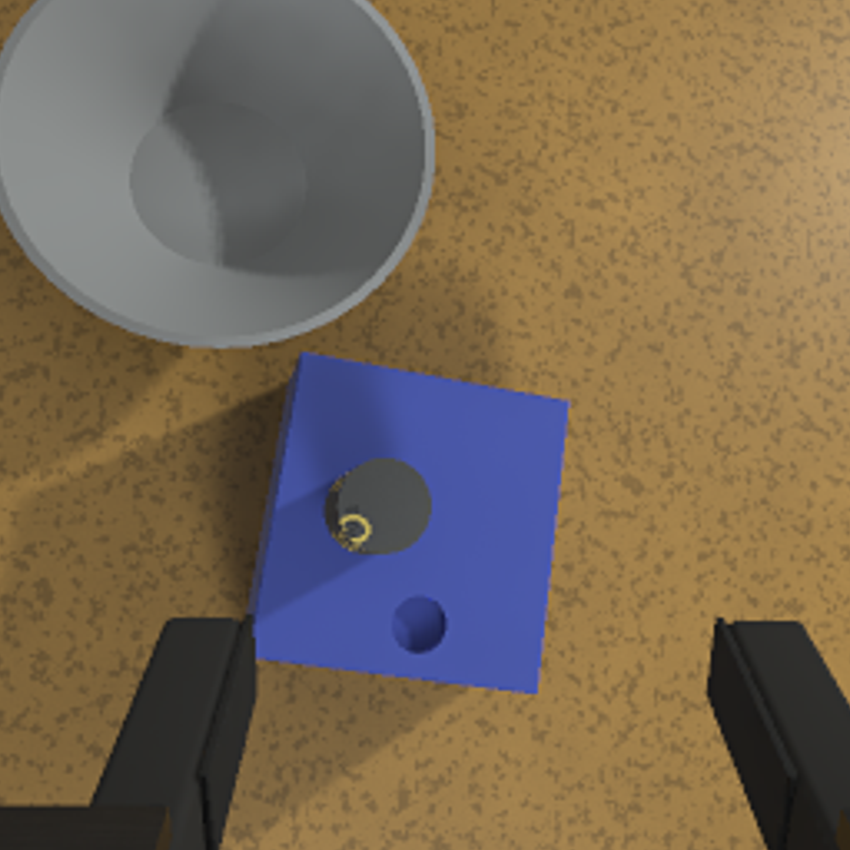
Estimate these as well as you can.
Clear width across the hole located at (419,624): 13 millimeters
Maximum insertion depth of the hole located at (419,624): 5 millimeters
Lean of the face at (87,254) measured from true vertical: 40°
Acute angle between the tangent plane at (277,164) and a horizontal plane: 0°
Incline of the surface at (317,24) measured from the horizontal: 51°
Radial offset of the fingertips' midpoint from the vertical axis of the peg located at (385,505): 28 millimeters
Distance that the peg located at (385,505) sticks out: 26 millimeters
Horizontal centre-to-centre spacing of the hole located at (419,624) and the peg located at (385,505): 29 millimeters
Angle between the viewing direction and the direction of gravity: 14°
